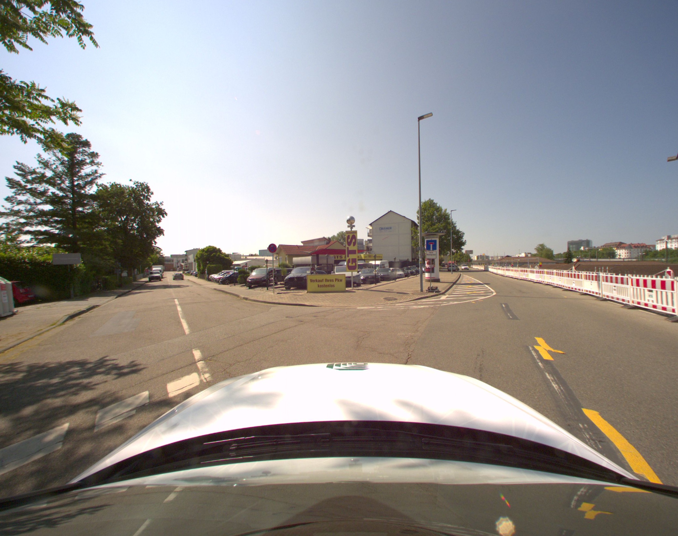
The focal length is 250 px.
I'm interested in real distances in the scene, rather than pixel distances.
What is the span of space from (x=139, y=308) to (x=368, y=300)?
1041 centimetres

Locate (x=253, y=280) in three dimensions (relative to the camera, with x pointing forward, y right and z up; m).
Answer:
(21.45, -7.66, -1.15)

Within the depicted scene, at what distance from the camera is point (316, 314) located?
9016mm

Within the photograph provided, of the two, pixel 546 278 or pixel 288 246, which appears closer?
pixel 546 278

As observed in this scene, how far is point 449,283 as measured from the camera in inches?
811

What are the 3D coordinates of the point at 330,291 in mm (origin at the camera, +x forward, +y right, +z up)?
(15618, -808, -1508)

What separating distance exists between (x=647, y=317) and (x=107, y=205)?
1524 inches

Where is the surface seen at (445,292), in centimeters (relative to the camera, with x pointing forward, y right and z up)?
(1493, 601, -152)

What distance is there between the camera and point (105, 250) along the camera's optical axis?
2625 centimetres

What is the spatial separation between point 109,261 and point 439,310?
3143 centimetres

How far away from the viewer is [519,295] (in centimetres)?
1228

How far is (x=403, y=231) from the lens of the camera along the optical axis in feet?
206

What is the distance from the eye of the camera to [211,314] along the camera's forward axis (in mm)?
9319

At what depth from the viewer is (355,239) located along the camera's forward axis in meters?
16.3

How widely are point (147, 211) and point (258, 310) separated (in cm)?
3368

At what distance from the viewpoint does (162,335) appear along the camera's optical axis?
6.43m

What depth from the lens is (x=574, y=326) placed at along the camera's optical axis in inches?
236

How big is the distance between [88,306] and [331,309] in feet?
39.2

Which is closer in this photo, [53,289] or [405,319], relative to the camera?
[405,319]

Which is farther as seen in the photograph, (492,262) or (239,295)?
(492,262)

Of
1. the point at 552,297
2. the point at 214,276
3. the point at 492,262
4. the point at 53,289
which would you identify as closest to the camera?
the point at 552,297

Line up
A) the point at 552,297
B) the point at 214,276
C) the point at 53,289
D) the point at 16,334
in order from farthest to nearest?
the point at 214,276 → the point at 53,289 → the point at 552,297 → the point at 16,334

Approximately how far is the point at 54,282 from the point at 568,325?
1015 inches
